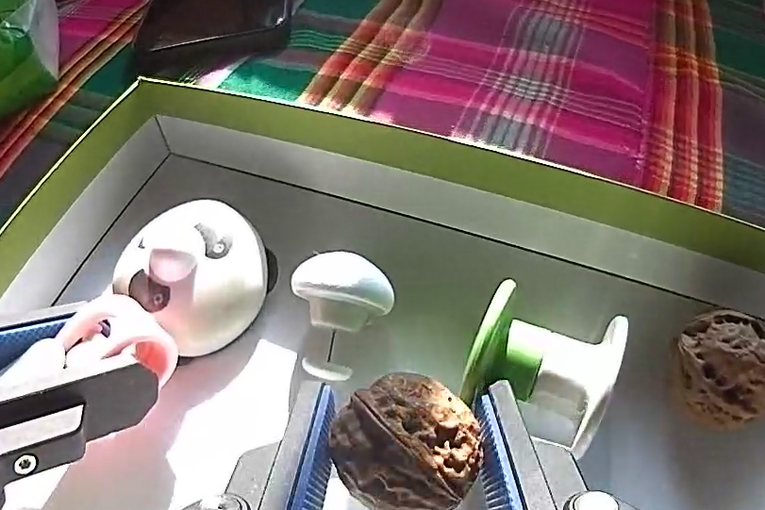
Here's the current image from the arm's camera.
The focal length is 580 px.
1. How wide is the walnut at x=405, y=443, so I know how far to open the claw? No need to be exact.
0.03 metres
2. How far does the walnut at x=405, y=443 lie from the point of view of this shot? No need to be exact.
0.10 metres
